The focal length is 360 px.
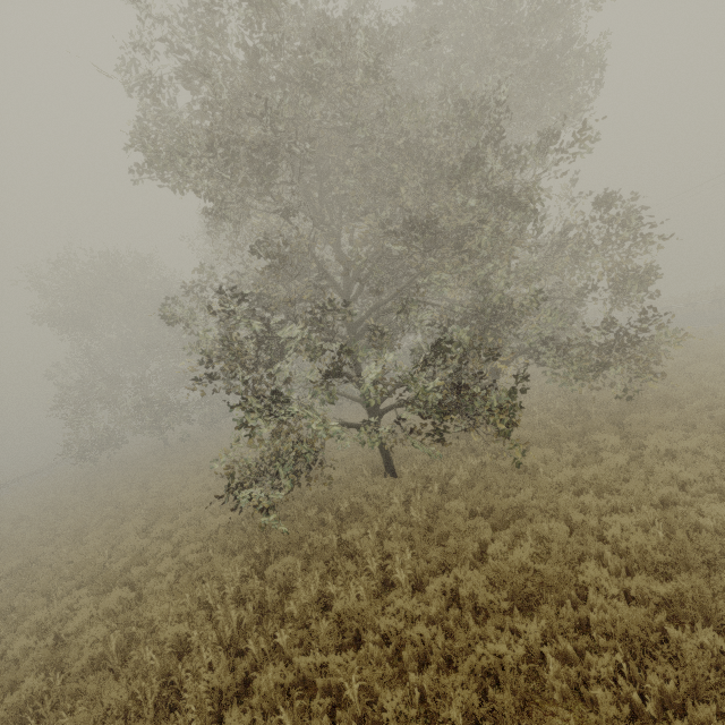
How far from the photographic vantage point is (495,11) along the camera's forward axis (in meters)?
10.3

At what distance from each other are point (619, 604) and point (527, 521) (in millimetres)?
2915

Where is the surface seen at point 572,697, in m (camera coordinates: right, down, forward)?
(2.62, 4.17, 4.51)

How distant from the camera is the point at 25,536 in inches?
650

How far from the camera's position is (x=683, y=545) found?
19.2 ft

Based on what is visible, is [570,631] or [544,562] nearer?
[570,631]

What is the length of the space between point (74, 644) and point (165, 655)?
3238 mm

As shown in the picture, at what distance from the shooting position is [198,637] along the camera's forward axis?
6.58m

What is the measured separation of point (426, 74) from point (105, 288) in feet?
89.1

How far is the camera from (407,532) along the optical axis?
856cm

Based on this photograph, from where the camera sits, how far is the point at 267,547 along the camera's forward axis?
8820 mm

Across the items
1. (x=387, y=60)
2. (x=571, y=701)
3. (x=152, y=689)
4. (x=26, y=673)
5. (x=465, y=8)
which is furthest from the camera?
(x=465, y=8)

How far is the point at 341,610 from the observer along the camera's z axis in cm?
655

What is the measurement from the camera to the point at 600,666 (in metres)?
4.58

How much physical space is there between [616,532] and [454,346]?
191 inches

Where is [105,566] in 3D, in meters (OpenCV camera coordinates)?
(-8.06, 6.43, 11.39)

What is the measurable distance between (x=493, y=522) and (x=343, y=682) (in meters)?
4.67

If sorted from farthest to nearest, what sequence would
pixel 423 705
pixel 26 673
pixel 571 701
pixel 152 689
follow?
pixel 26 673 → pixel 152 689 → pixel 423 705 → pixel 571 701

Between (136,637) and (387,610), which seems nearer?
(387,610)

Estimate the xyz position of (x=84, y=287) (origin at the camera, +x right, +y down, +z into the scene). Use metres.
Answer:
(-19.95, -5.40, 26.00)

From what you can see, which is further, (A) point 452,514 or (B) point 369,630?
(A) point 452,514

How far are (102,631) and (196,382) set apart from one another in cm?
553

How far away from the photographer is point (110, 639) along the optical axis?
781 cm
